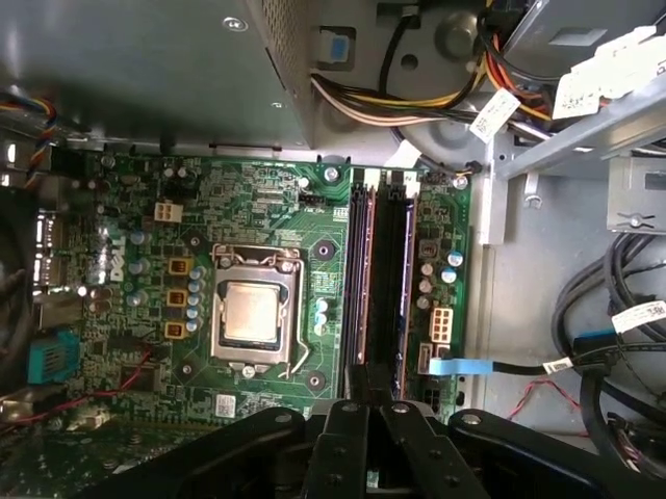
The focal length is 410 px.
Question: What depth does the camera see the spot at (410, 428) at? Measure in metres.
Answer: The spot at (410, 428) sits about 0.106 meters away.

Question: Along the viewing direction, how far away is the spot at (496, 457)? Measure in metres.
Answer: Close to 0.100 meters.

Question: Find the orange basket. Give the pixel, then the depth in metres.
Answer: I don't see any orange basket in this image.

